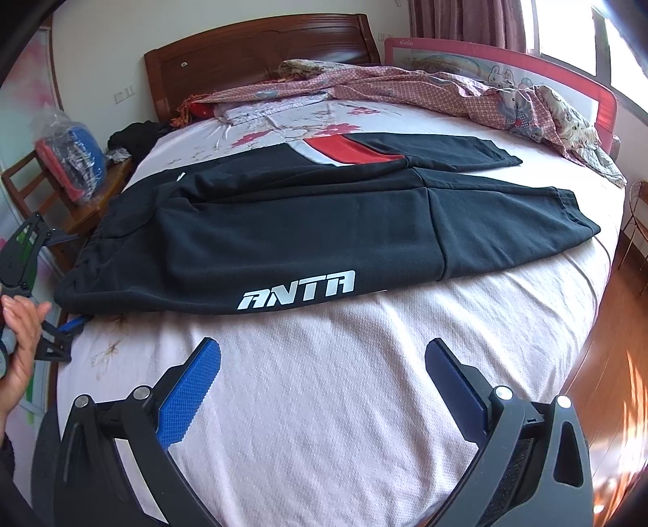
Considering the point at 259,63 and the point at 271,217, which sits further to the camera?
the point at 259,63

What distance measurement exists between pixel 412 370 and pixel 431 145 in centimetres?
46.2

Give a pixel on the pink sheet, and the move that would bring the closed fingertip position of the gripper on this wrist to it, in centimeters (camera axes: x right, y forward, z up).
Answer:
(365, 385), offset (2.9, 3.4, -4.4)

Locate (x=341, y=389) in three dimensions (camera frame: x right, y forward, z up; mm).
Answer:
(13, 164, -83)

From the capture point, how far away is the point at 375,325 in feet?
0.635

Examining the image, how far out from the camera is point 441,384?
88mm

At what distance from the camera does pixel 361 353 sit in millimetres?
180

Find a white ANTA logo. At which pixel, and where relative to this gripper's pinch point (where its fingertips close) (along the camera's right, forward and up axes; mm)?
(298, 295), offset (-22, 77, 17)

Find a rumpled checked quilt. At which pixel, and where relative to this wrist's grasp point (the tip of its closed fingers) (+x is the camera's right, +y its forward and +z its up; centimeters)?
(466,97), offset (46.0, 43.2, 59.7)

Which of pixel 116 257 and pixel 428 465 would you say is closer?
pixel 428 465

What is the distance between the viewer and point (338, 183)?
1.080 feet

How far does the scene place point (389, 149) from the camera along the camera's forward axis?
391 mm

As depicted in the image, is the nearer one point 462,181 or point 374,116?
point 462,181

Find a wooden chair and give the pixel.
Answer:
(53,195)

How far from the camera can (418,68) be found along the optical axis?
4.399 ft

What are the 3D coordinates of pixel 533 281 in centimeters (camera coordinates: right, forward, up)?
(22.8, 20.0, -1.0)

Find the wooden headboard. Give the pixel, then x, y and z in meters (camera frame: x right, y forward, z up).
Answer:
[259,61], at (-0.476, 1.335, 1.576)

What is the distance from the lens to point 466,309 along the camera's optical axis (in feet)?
0.630

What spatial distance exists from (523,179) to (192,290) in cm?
56.2

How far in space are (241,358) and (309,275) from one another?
9.1cm

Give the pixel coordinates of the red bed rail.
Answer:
(527,61)

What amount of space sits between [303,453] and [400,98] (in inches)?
40.84

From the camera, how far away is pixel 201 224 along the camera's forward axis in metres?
0.294
